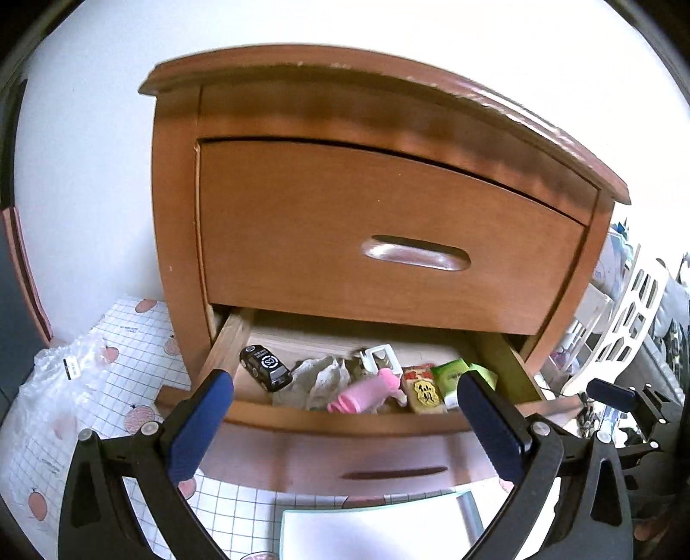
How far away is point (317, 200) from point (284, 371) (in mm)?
180

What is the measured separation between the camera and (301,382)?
277 millimetres

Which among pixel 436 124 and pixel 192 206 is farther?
pixel 192 206

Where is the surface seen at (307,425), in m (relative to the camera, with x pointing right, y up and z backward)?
(-0.022, -0.082, -0.149)

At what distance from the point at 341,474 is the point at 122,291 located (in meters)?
0.848

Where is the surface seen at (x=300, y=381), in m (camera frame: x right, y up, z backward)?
(-0.048, -0.097, -0.280)

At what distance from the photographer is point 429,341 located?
38.8cm

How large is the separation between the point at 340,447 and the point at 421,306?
5.71 inches

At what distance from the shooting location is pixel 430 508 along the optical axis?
30.5cm

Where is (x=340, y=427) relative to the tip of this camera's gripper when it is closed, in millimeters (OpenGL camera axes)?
(-2, -49, -21)

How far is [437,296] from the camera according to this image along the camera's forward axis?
23.5 centimetres

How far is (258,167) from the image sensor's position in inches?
6.76

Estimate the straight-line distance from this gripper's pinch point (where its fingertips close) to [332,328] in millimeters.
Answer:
252

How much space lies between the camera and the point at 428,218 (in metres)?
0.196

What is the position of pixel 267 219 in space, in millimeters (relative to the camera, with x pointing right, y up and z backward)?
(-60, 58, -194)

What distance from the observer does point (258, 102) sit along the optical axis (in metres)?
0.143

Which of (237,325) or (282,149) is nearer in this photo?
(282,149)

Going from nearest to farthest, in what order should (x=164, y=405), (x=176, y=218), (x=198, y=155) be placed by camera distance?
(x=164, y=405), (x=198, y=155), (x=176, y=218)

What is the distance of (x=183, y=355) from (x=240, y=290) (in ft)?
0.404

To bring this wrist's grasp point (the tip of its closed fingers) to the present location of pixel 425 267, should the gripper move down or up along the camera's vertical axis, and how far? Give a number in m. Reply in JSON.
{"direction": "up", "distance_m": 0.057}

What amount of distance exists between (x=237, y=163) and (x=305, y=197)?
0.059 metres

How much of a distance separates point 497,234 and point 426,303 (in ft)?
0.302

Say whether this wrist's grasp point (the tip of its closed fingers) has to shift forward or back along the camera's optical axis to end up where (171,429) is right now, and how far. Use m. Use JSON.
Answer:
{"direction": "back", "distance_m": 0.070}

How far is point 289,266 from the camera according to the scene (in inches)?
8.52

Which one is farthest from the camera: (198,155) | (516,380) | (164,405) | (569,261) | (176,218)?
(516,380)

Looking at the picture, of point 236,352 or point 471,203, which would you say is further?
point 236,352

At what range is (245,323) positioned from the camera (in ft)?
1.039
